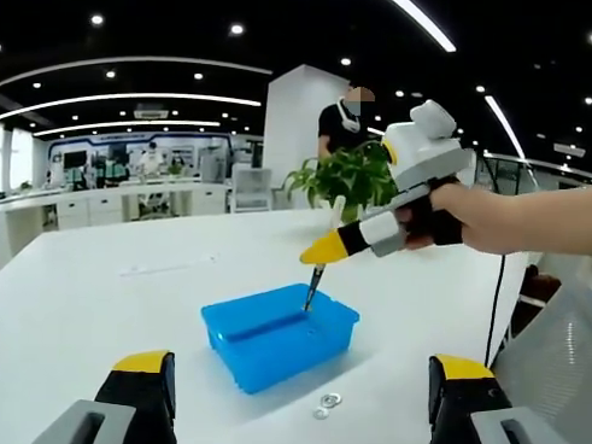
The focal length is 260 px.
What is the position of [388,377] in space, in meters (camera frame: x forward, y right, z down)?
(0.247, 0.109, 0.183)

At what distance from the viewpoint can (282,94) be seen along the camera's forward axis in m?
3.481

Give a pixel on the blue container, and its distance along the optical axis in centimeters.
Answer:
(279, 336), 32.4 centimeters

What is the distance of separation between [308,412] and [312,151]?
3.292 meters

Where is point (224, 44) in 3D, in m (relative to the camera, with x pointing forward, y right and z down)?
(2.718, -0.974, -2.400)

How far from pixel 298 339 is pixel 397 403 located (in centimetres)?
15.8

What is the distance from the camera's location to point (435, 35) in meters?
1.710

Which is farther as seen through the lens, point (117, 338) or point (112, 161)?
point (112, 161)

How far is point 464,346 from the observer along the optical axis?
0.284 metres

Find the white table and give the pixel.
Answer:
(86, 305)

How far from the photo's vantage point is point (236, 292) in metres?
0.447

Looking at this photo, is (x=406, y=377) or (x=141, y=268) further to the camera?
(x=141, y=268)

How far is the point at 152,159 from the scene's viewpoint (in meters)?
4.684

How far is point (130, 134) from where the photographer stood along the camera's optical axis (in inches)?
176.50

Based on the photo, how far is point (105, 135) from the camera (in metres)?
4.166

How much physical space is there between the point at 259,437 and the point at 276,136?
3.754 metres

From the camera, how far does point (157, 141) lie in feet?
15.509

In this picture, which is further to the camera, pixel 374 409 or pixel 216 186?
pixel 216 186

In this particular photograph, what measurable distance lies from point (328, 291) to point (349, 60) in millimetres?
3533
